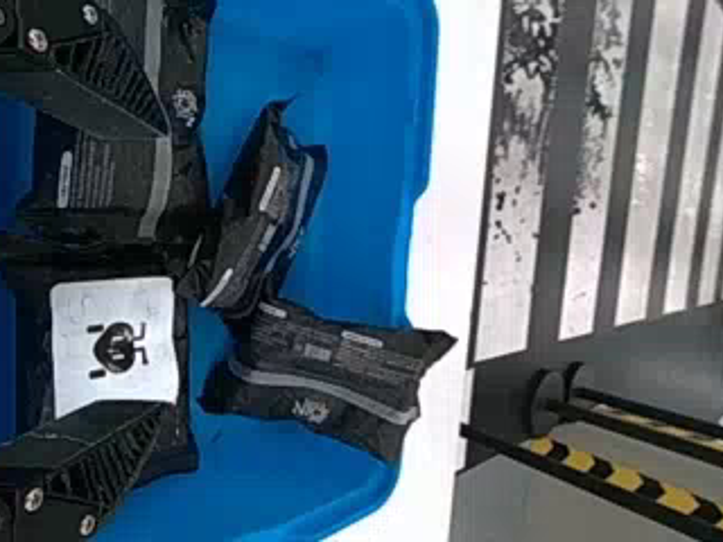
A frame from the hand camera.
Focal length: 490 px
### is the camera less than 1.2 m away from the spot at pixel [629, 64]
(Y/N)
N

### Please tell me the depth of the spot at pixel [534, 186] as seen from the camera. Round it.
~2.1 m

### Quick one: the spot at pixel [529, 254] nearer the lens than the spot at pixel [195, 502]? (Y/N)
N

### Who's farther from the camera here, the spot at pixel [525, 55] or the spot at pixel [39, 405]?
the spot at pixel [525, 55]

